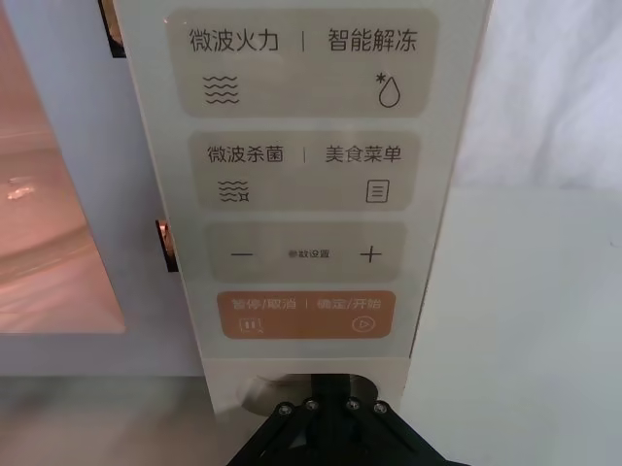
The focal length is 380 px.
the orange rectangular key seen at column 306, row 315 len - 5.9 centimetres
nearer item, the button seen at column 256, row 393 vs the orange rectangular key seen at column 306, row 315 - the orange rectangular key
